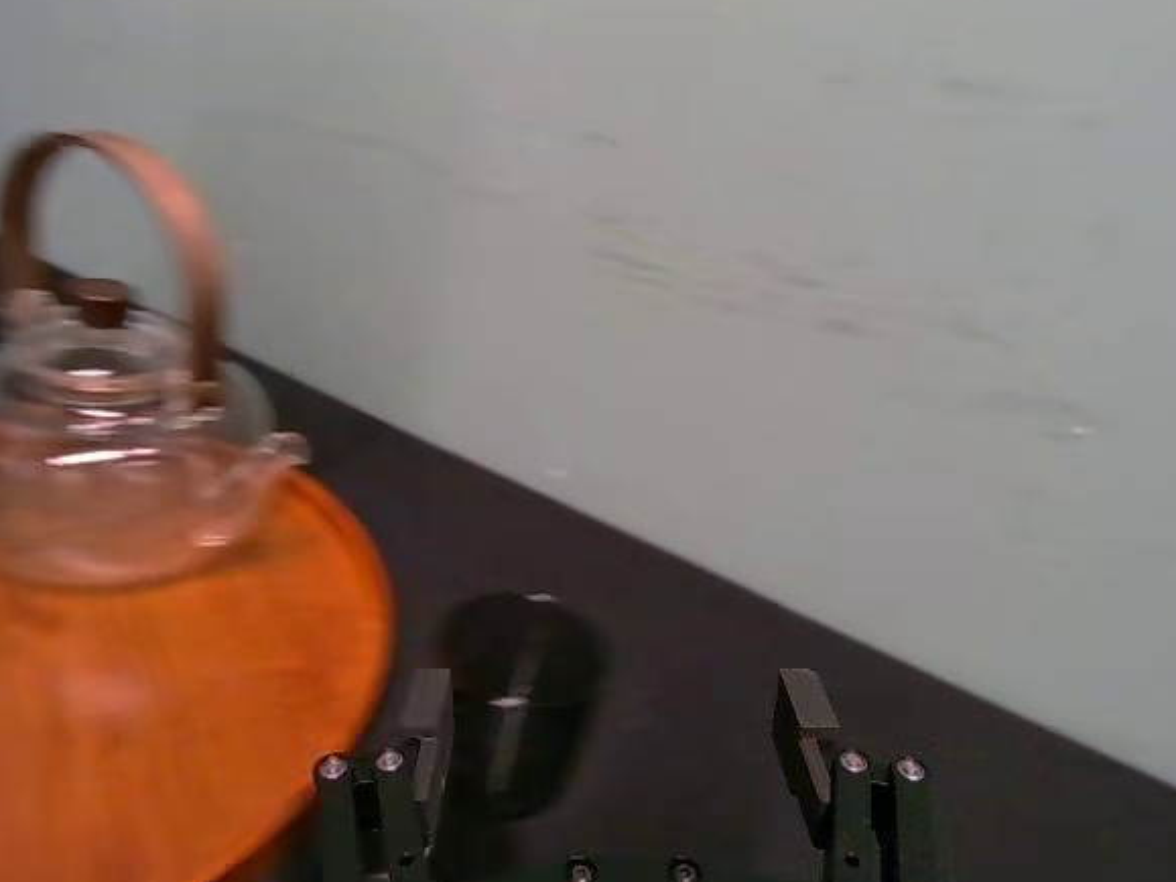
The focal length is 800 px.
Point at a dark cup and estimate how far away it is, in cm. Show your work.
Pixel: (527, 659)
Edges: (519, 595), (531, 814)
Span in pixels = sqrt((531 - 519)**2 + (814 - 595)**2) = 219 px
Actual span ~ 8.3 cm
Depth = focal length * actual span / span in pixels = 800 * 8.3 / 219 = 30.3 cm
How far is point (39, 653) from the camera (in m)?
0.315
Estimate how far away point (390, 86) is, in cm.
49.4
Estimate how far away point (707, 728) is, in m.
0.364
